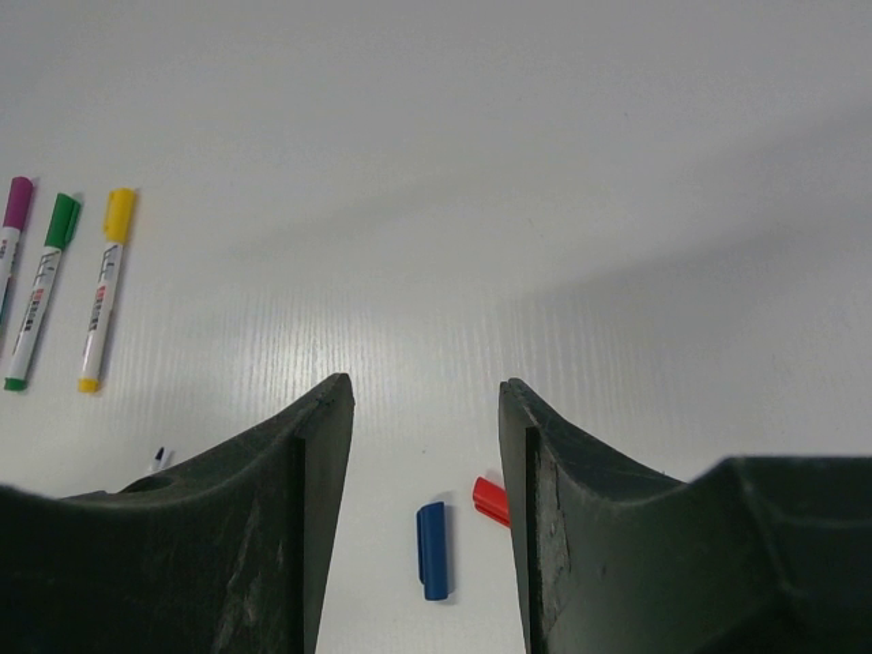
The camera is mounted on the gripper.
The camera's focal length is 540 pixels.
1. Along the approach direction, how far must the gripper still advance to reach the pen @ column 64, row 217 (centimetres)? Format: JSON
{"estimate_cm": 21.1}
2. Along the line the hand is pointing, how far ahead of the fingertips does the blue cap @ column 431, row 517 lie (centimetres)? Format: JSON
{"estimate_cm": 0.6}
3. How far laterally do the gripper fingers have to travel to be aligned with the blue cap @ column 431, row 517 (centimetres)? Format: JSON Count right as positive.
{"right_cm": -0.4}
